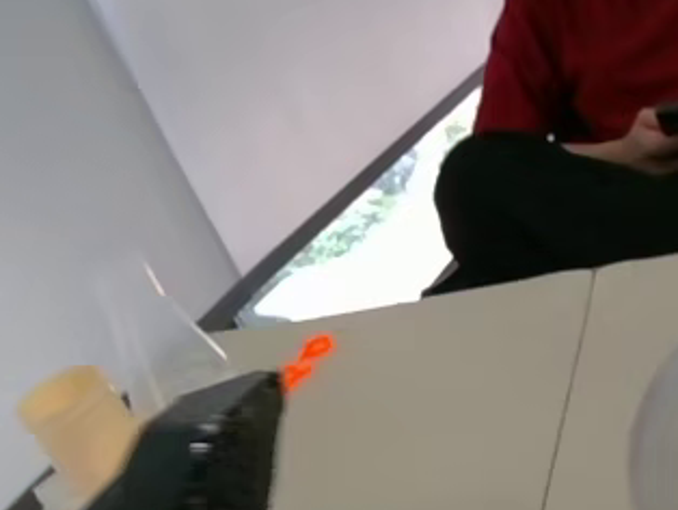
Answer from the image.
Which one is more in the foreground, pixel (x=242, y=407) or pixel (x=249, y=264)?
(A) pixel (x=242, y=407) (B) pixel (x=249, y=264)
A
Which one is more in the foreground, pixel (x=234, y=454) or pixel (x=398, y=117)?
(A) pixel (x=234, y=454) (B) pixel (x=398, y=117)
A
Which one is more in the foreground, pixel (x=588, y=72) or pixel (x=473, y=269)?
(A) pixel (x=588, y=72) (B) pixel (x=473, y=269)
B
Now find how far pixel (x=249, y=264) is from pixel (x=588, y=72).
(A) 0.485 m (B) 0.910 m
A
